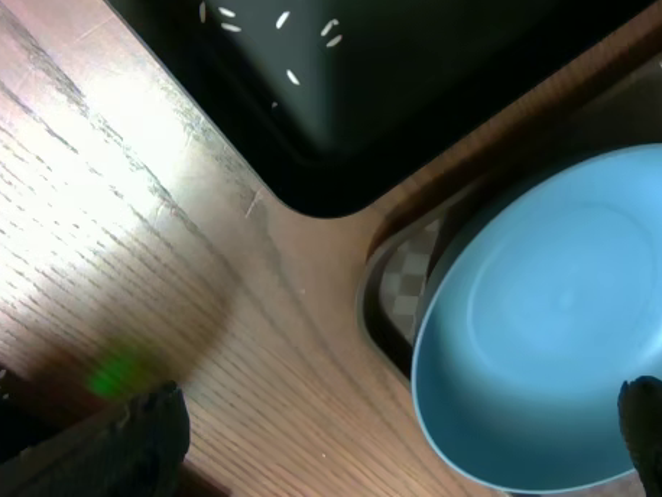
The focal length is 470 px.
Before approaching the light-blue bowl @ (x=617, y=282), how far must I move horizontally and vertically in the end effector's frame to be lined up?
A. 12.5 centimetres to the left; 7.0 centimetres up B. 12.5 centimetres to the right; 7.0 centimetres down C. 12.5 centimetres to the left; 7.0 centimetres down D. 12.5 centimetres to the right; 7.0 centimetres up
B
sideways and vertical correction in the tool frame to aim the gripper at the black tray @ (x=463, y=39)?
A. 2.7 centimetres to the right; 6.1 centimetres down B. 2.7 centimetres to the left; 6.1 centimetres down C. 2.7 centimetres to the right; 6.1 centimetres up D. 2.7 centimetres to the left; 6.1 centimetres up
C
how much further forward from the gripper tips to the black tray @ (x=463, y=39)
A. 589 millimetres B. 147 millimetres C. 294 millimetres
B
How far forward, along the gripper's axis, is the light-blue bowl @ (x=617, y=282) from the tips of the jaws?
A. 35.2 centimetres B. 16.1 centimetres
B
